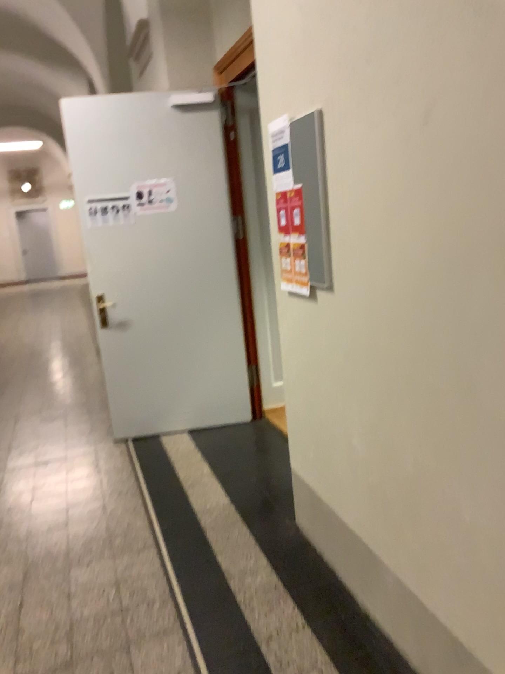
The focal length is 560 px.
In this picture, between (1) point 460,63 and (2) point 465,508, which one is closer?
(1) point 460,63

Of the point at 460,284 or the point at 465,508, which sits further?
the point at 465,508

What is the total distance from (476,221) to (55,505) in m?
2.74

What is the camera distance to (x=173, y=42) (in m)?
4.04

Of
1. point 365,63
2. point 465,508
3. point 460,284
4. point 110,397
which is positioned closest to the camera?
point 460,284

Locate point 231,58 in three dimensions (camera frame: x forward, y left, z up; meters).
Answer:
(3.55, 0.13, 1.71)

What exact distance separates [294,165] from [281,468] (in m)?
1.84

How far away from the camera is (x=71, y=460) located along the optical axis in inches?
146

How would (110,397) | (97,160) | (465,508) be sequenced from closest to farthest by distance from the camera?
(465,508) < (97,160) < (110,397)

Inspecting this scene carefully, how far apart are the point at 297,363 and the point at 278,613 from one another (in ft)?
3.31

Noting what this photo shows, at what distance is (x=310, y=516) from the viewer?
254 centimetres

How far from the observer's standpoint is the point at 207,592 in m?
2.29

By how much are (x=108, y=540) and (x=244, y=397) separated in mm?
1676

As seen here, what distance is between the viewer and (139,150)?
3.75m

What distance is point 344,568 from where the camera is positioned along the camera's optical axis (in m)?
2.30

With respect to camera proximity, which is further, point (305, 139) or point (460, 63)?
point (305, 139)

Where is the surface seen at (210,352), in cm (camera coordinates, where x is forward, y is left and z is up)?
(409, 30, -17)

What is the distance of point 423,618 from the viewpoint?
5.73 feet

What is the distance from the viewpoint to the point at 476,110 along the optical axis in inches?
47.6

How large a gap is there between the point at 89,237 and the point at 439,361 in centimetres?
294

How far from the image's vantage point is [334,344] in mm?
2109

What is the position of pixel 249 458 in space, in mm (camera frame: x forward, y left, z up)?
(3541, 9, -807)

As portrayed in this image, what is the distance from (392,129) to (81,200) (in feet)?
8.96
